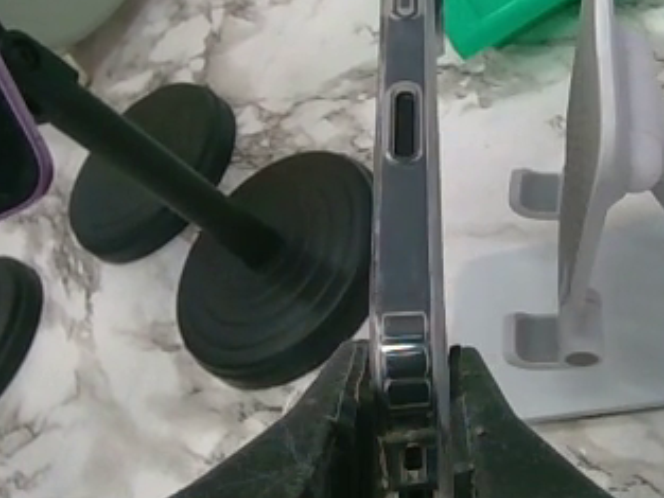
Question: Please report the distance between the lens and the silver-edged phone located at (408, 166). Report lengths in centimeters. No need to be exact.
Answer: 13 cm

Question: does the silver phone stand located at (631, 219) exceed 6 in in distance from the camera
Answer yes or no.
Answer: yes

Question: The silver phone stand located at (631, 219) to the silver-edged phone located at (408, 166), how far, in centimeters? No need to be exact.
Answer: 17 cm

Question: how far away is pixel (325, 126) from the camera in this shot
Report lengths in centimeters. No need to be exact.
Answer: 42 cm

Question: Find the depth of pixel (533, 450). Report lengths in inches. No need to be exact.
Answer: 4 in

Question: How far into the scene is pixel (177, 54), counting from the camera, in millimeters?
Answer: 552 mm

